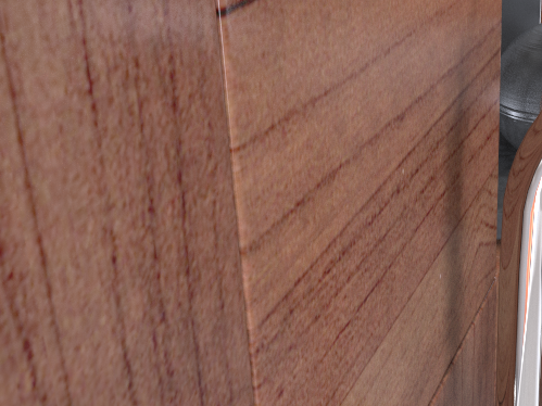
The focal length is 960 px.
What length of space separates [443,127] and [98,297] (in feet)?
0.90

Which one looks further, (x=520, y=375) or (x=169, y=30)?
(x=520, y=375)

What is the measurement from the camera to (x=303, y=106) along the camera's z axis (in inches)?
11.9

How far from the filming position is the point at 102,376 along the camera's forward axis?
22cm

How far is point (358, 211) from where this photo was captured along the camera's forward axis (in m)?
0.36

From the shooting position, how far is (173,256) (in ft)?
0.79

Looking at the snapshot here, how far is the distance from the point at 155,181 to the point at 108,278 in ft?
0.09

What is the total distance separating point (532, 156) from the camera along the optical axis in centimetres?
38

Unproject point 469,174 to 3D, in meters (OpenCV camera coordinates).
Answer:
(0.10, -0.02, 0.51)

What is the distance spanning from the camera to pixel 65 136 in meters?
0.20

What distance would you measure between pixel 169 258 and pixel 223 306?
4 centimetres

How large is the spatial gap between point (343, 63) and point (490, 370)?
0.35 m

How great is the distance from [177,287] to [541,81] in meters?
0.46

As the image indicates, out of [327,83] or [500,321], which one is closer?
[327,83]

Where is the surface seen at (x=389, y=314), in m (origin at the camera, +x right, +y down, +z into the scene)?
(0.05, 0.05, 0.41)

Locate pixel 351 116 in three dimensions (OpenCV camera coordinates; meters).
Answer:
(0.03, -0.03, 0.34)

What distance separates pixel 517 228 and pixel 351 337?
0.09m

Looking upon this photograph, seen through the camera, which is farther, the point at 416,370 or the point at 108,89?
the point at 416,370

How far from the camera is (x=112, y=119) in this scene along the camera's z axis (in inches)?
8.3

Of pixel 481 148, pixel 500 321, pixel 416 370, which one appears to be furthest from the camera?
pixel 481 148

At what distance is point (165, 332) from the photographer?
24cm

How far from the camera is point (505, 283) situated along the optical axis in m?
0.41

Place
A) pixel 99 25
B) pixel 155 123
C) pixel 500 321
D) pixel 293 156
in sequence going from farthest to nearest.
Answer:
pixel 500 321 > pixel 293 156 > pixel 155 123 > pixel 99 25
